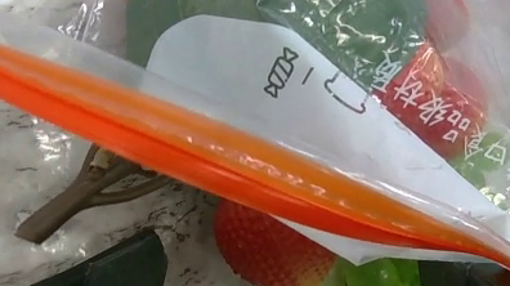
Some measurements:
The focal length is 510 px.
The separation between the fingertips and the red strawberry at (273,257) measures 12 mm.
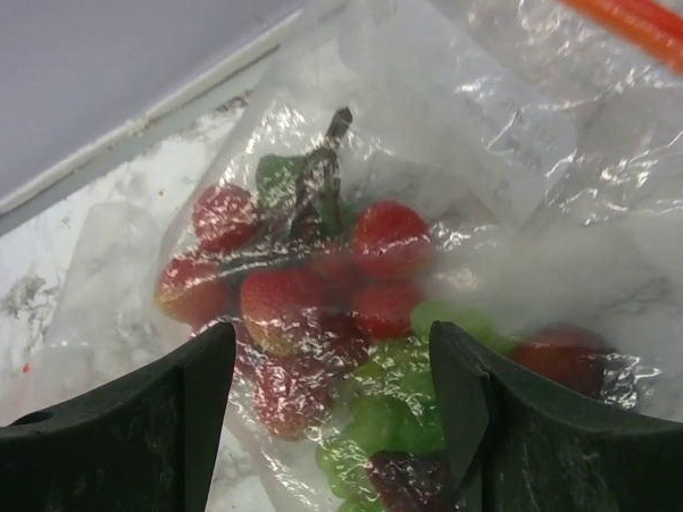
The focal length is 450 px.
The separation between the fingertips and the orange zip strip at (661,33) measures 134 mm.
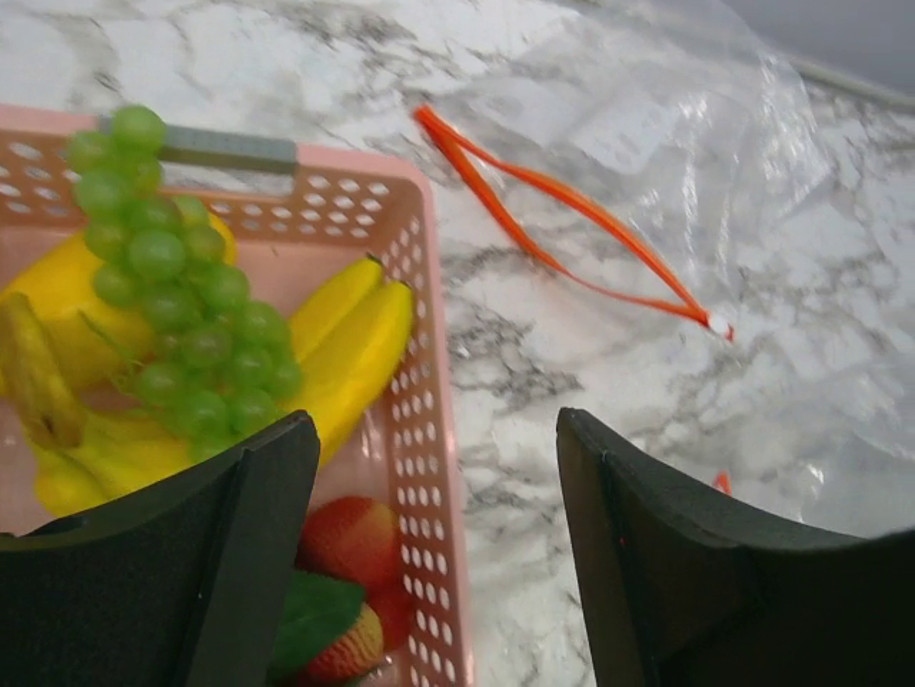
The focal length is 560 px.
The separation between the fingertips and the red strawberry at (350,537) measures 107 mm.
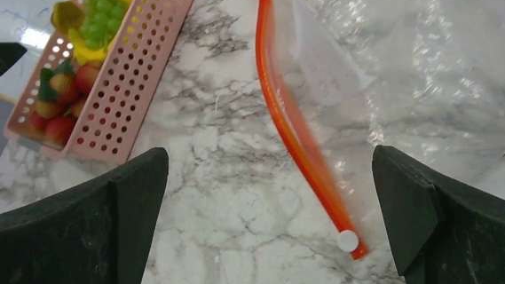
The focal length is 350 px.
The separation between the fingertips and the orange zip strip at (300,143) measures 181 mm.
